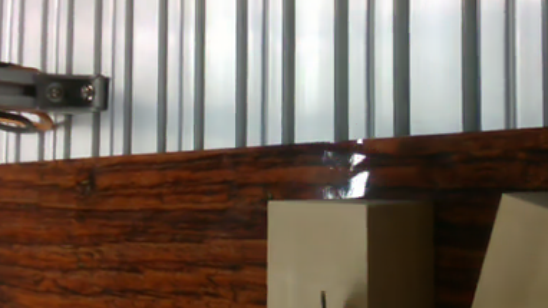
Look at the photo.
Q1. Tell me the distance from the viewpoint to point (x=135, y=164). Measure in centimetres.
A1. From the viewpoint of this photo, point (x=135, y=164) is 48.3 cm away.

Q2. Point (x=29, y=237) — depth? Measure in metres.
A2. Point (x=29, y=237) appears at a camera distance of 0.577 m.

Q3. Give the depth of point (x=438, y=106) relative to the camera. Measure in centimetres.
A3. The camera sees point (x=438, y=106) at a depth of 32.0 cm.

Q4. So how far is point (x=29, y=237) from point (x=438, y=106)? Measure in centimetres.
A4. The distance of point (x=29, y=237) from point (x=438, y=106) is about 39.9 cm.

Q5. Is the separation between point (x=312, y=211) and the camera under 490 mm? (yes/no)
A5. yes

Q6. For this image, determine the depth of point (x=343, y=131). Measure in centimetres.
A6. Seen from the camera, point (x=343, y=131) lies at a depth of 36.0 cm.

